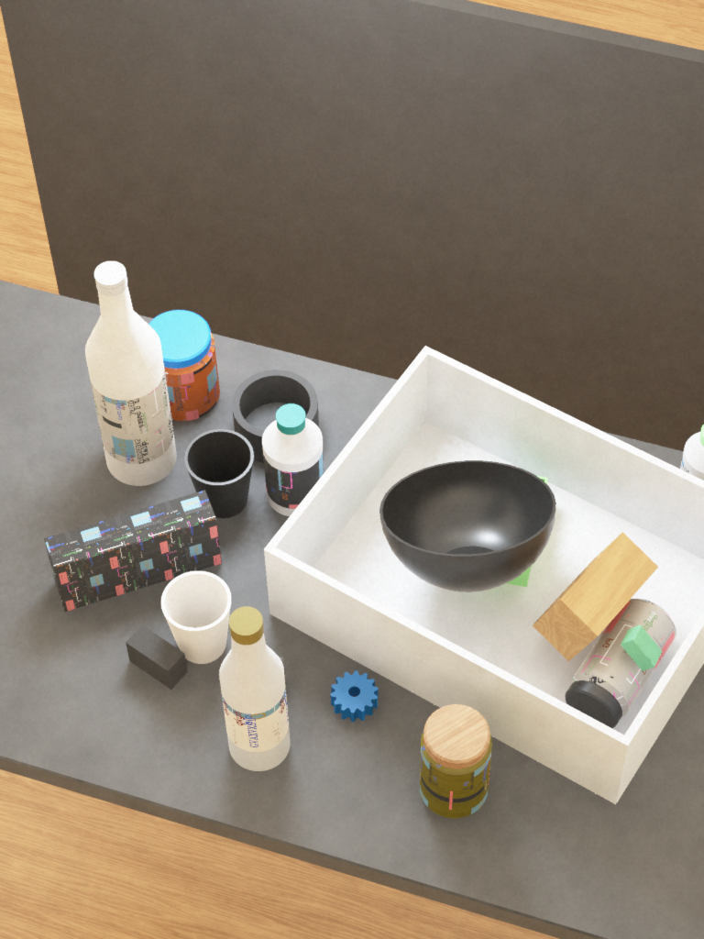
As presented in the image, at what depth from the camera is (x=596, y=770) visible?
1.906m

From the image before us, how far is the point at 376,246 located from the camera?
262.8cm

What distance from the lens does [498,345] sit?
270.8 centimetres

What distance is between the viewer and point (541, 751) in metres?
1.942

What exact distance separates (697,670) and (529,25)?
749 mm

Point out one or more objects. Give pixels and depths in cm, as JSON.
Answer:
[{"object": "bottle", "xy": [254, 695], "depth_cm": 184.4}, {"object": "block", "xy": [157, 657], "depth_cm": 199.3}]

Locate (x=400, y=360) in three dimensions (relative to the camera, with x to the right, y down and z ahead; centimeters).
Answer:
(6.7, -15.1, 280.5)

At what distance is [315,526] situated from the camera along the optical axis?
2043mm

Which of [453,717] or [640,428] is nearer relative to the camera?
[453,717]

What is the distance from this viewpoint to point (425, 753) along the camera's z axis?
73.20 inches

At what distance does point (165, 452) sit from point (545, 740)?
20.39 inches

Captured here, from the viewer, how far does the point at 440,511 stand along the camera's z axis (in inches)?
81.32

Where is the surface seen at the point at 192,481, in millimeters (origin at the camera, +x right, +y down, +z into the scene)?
(-171, 13, 2161)

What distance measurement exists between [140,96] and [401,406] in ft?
2.214

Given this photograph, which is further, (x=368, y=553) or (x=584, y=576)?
(x=368, y=553)

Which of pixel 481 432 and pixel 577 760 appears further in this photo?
pixel 481 432

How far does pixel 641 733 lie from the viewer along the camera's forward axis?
6.141 feet

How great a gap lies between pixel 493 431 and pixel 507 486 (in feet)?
0.339
